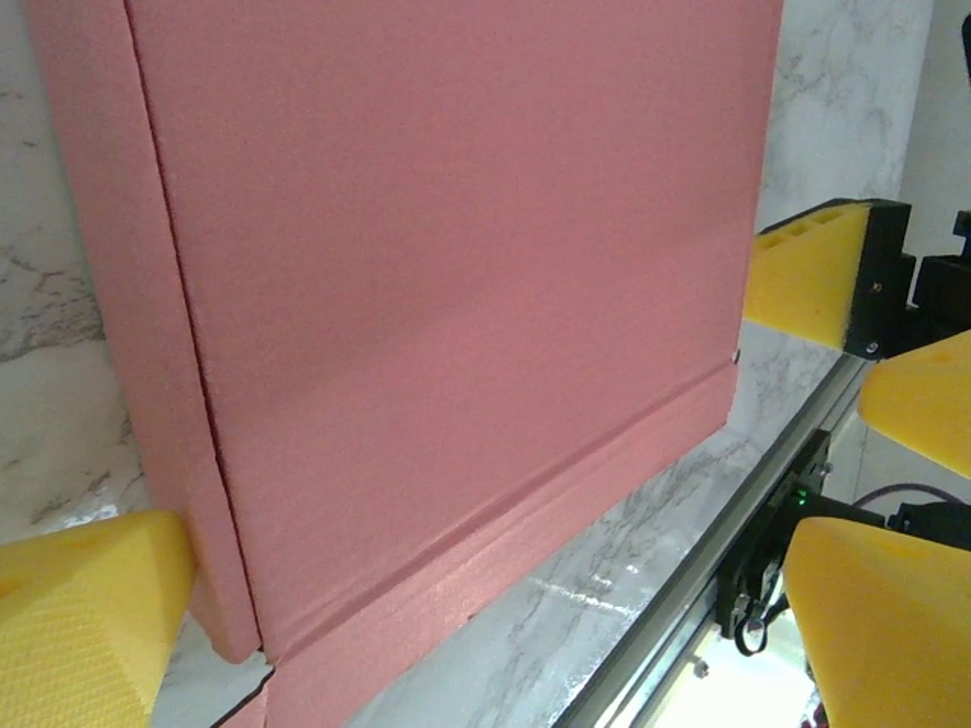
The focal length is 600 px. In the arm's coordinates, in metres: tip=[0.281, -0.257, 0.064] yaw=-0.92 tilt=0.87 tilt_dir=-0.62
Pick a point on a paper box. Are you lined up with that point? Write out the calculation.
Paper box: pixel (455, 288)
Spot straight below the gripper: (374, 485)
Error right in the image ≈ 0.020 m
Error up in the image ≈ 0.036 m
Image right, in the arm's axes = (cos(yaw), sin(yaw)) = (cos(-0.92), sin(-0.92)) = (0.606, -0.796)
Image up, in the arm's axes = (-sin(yaw), cos(yaw)) = (0.796, 0.606)
Move = error right × image right + error up × image up = 0.020 × (0.606, -0.796) + 0.036 × (0.796, 0.606) = (0.041, 0.006) m
Goal = tip + move = (0.281, -0.257) + (0.041, 0.006) = (0.322, -0.251) m
Length of the move = √(0.041² + 0.006²) = 0.041 m
Lined up (within 0.02 m)? 0.041 ≥ 0.02, so no
